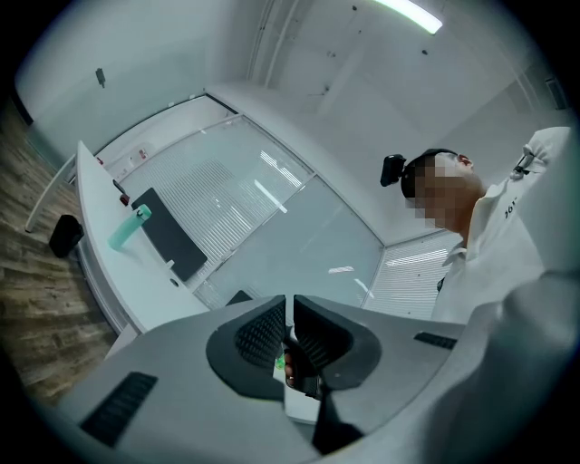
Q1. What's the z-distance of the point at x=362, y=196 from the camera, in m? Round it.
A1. 1.64

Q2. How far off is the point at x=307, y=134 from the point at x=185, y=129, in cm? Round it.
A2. 169

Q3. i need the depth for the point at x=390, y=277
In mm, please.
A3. 1196

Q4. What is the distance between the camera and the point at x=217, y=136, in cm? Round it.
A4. 124

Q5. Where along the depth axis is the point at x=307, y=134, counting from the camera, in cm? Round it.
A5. 168

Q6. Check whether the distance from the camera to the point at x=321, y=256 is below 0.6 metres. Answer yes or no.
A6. no

